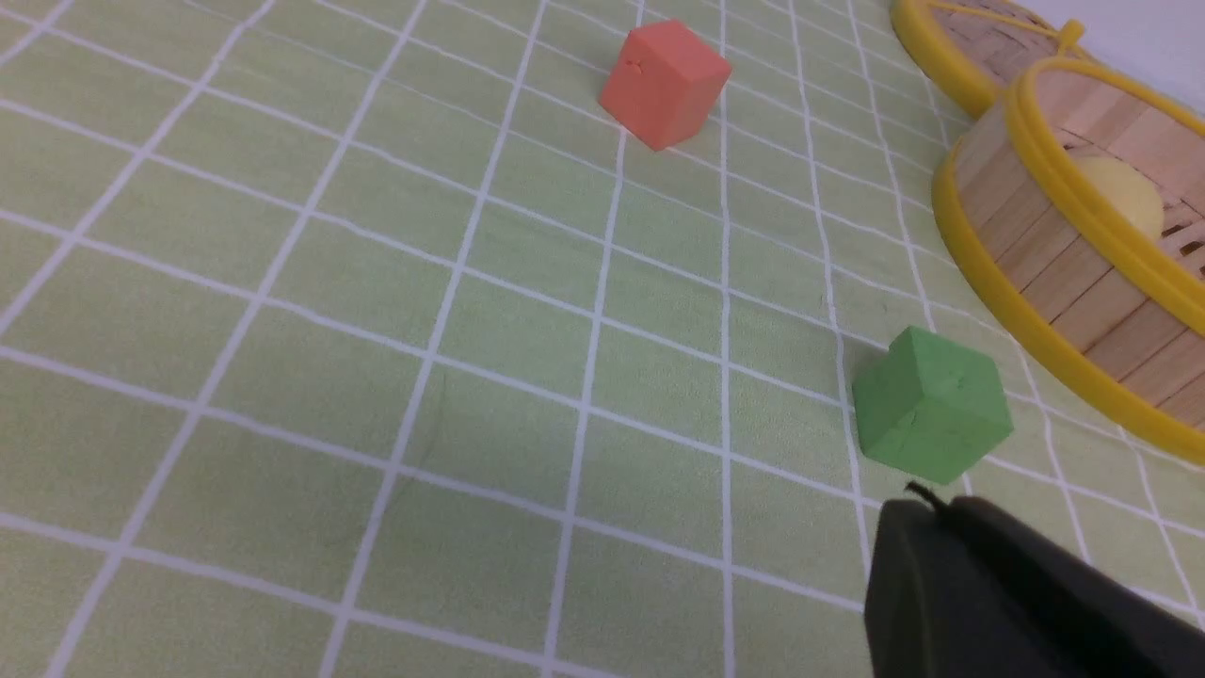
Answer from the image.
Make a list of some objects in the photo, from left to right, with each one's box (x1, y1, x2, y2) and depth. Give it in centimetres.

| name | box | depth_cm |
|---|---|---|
| red cube | [599, 19, 732, 151] | 35.0 |
| green cube | [853, 327, 1013, 484] | 27.5 |
| round wooden basket | [892, 0, 1091, 119] | 56.3 |
| round wooden basket | [933, 58, 1205, 462] | 35.4 |
| beige round object | [1076, 156, 1164, 239] | 37.9 |

